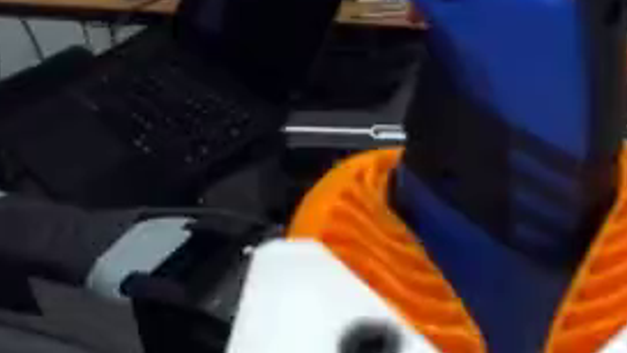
Looking through the camera, the spot at <21, 12> is about 63.8 inches away.
The distance from the spot at <68, 328> to the spot at <210, 151> is 18.0 inches.
The distance from the camera to the spot at <210, 151> is 35.1 inches.
Between the spot at <127, 93> and the spot at <148, 238>, the lens is nearest to the spot at <148, 238>.
Measured from the camera, the spot at <247, 248> is 16.5 inches away.
